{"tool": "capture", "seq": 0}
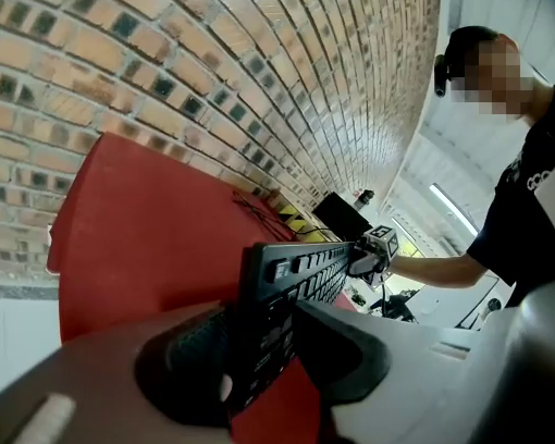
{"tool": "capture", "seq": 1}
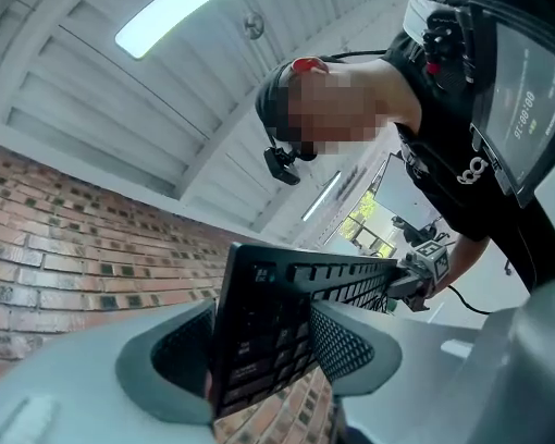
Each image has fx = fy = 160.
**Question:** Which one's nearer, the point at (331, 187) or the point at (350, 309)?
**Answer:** The point at (350, 309).

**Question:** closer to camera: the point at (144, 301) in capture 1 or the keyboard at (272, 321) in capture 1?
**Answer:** The keyboard at (272, 321) in capture 1.

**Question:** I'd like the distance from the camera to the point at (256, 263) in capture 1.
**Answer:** 7.6 cm.

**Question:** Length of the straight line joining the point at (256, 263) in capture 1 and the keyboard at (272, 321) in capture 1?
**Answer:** 4.2 cm.

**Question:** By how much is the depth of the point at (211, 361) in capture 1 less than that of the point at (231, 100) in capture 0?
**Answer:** 27.8 cm.

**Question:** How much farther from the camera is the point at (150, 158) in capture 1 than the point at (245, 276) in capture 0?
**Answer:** 99.1 cm.

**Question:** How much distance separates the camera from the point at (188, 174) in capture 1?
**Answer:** 135.0 cm.

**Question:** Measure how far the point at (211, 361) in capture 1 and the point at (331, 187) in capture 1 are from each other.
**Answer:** 341.0 cm.

